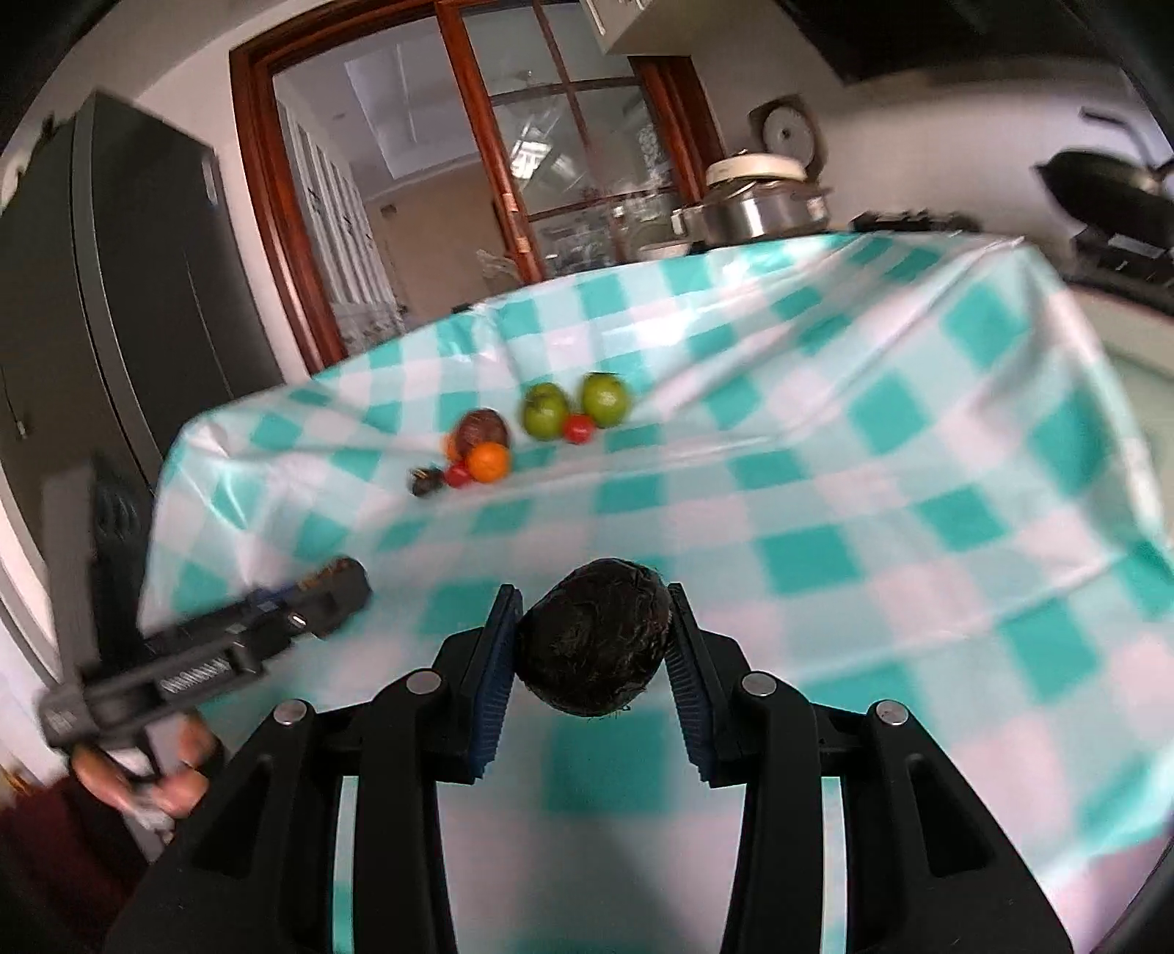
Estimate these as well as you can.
Accounting for perspective, the smaller of the dark fruit near [593, 641] and the green fruit near [605, 395] is the dark fruit.
Vertical direction of the dark fruit near [593, 641] from the orange fruit near [486, 461] in the frame: down
toward the green fruit near [605, 395], the camera-relative depth direction for the dark fruit near [593, 641]: farther
Pushing the orange fruit near [486, 461] to the dark fruit near [593, 641] moves it, in depth from the camera, closer
The answer for where the dark fruit near [593, 641] is vertically in the image relative to the green fruit near [605, 395] is down.
